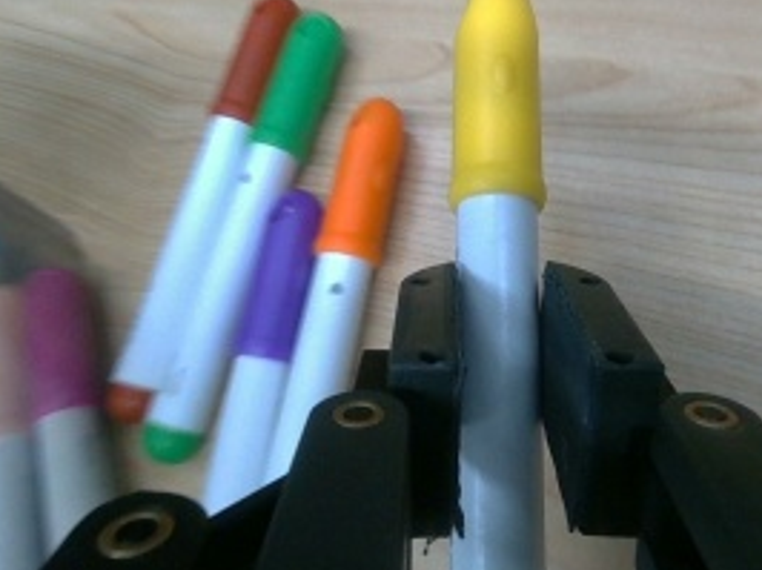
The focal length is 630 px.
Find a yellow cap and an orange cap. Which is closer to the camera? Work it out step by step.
Yellow cap: pixel (494, 141), depth ≈ 10.9 cm
Orange cap: pixel (373, 150), depth ≈ 16.5 cm
Compare the depths: 10.9 < 16.5
Closer to the camera: yellow cap
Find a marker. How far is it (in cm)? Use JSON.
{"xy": [150, 350], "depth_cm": 16.7}
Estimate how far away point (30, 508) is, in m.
0.16
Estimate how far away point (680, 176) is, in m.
0.15
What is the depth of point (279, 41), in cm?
19.2
